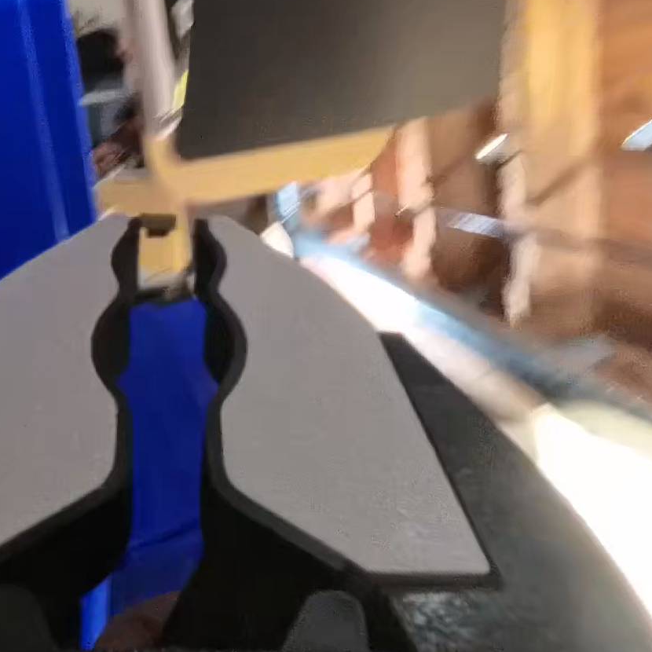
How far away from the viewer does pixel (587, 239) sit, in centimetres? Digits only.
391.1

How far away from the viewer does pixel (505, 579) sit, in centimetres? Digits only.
7.3

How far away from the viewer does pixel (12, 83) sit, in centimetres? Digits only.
32.5

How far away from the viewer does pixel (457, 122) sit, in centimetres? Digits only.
478.1

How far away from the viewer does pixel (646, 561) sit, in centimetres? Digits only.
65.4

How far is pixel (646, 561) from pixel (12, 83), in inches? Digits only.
25.3

